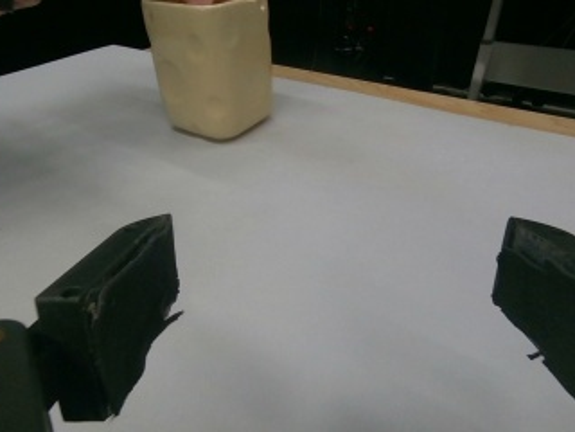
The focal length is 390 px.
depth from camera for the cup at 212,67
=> 30.4 centimetres
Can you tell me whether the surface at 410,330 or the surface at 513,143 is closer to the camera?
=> the surface at 410,330
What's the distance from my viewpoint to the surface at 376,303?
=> 20.2 centimetres
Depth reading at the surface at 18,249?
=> 24.6 centimetres
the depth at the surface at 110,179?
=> 30.8 centimetres
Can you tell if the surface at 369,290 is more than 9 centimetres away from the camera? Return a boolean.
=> true
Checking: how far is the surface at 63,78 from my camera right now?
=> 50.8 centimetres
